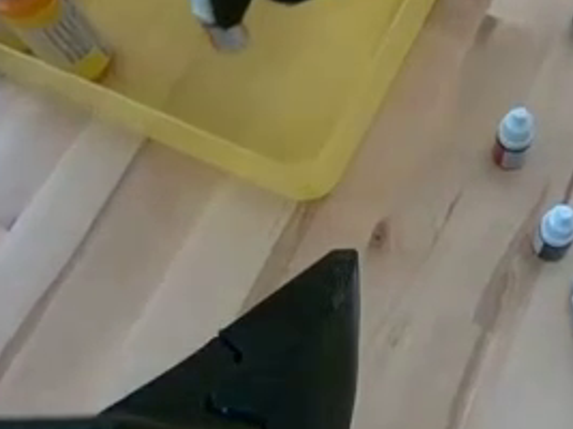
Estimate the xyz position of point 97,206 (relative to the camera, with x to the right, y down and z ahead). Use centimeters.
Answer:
(-9.8, -0.5, 40.0)

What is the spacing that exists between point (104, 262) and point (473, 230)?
0.632 feet

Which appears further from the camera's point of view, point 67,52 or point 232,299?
point 67,52

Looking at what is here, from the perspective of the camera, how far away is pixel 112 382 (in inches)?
14.41

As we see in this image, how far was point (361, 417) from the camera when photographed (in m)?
0.338

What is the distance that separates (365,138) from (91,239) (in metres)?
0.154

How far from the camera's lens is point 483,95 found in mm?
382

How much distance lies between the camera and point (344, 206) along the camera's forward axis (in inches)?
14.75

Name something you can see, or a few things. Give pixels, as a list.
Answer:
- yellow tray (359, 71)

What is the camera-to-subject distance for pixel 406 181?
37.3 centimetres

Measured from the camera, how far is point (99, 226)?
1.298 ft

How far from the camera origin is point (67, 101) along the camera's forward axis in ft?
1.396

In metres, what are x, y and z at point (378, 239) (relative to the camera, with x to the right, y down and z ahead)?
(0.049, 0.013, 0.365)

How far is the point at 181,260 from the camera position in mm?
381

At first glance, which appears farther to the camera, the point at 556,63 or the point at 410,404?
the point at 556,63

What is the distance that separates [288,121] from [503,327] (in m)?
0.163

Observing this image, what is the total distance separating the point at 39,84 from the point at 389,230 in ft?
0.707

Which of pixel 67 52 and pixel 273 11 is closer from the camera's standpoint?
pixel 67 52
